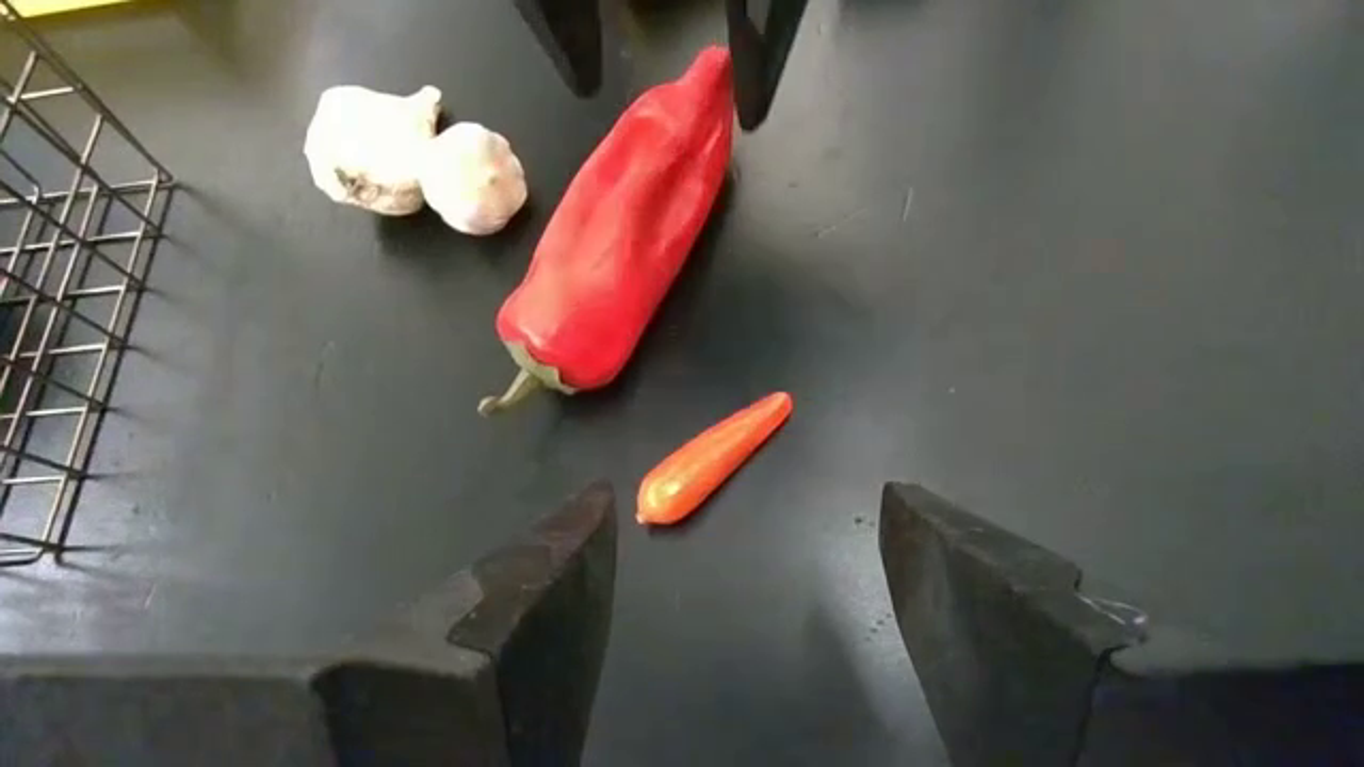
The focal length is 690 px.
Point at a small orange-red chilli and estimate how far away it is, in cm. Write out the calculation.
Location: (715, 459)
Opposite edges: (638, 520), (784, 392)
Span in pixels = √((784 − 638)² + (520 − 392)²) = 194 px
Physical span ≈ 5.7 cm
Depth = focal length × physical span / span in pixels = 690 × 5.7 / 194 = 20.3 cm
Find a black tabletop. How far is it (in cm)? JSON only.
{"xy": [1109, 256], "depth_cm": 21.5}
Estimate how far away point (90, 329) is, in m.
0.262
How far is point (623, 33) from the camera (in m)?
0.281
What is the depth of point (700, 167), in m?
0.225
